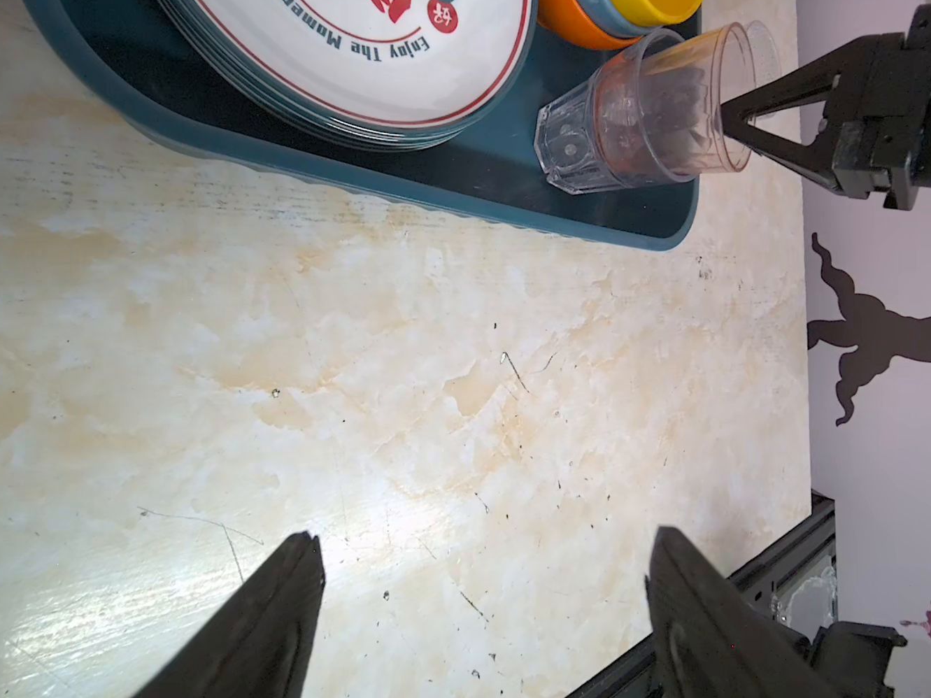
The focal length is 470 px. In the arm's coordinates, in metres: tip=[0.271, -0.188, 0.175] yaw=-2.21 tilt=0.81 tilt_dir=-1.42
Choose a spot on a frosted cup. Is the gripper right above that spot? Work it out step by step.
Frosted cup: at (634, 129)
Spot straight below the gripper: (271, 428)
Offset right in the image ≈ 0.169 m
Offset up in the image ≈ 0.148 m
Image right, in the arm's axes = (cos(yaw), sin(yaw)) = (cos(-2.21), sin(-2.21)) = (-0.597, -0.803)
Image up, in the arm's axes = (-sin(yaw), cos(yaw)) = (0.803, -0.597)
Move = offset right × image right + offset up × image up = 0.169 × (-0.597, -0.803) + 0.148 × (0.803, -0.597) = (0.018, -0.224) m
Goal = tip + move = (0.271, -0.188) + (0.018, -0.224) = (0.289, -0.412) m
Length of the move = √(0.018² + (-0.224)²) = 0.225 m
Lined up (within 0.02 m)? 0.225 ≥ 0.02, so no
